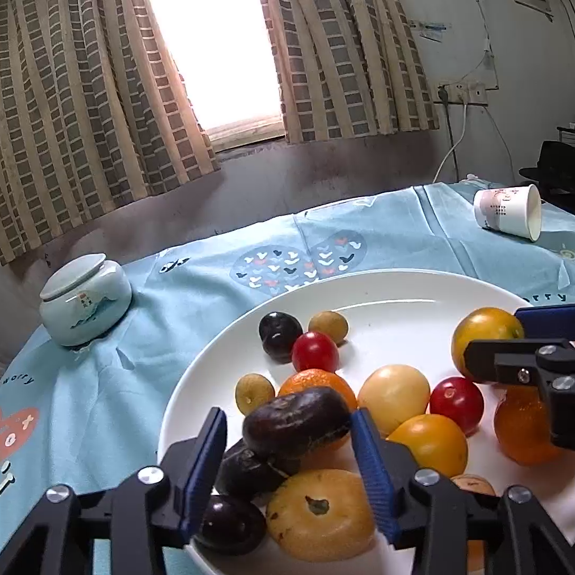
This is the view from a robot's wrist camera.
Input: Suppose the dark purple fruit near [309, 419] is rotated so it points at the paper cup. Does it then point right or left in the camera's view?
Output: right
Input: Would the dark purple fruit near [309, 419] have to move leftward in the image to sit directly above or below the paper cup?
Output: no
Input: After turning the picture upside down, would the dark purple fruit near [309, 419] end up nearer the bottom edge than the paper cup?
Output: no
